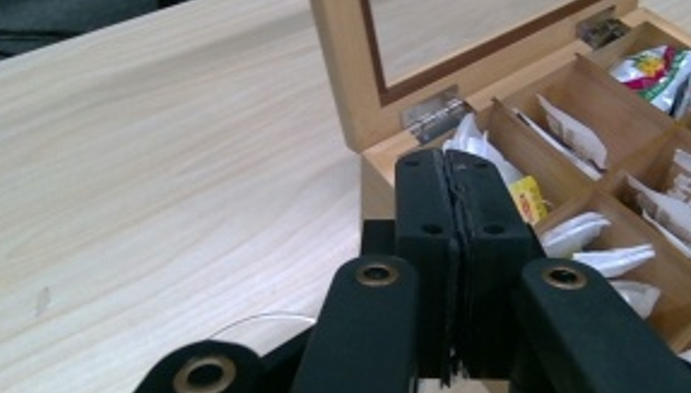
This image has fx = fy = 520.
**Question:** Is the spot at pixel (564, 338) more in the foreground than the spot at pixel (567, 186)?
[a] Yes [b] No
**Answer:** [a]

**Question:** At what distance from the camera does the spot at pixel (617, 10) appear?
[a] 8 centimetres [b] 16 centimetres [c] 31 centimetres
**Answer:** [c]

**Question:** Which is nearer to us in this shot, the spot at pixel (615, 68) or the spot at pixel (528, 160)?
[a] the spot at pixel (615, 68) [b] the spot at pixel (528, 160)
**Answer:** [b]

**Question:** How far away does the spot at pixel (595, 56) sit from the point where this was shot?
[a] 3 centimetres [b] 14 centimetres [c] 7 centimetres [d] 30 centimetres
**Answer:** [d]

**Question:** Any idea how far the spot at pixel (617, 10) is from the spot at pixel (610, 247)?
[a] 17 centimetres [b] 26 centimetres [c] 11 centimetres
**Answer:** [a]

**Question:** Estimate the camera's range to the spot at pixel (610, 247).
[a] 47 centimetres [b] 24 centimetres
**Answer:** [b]

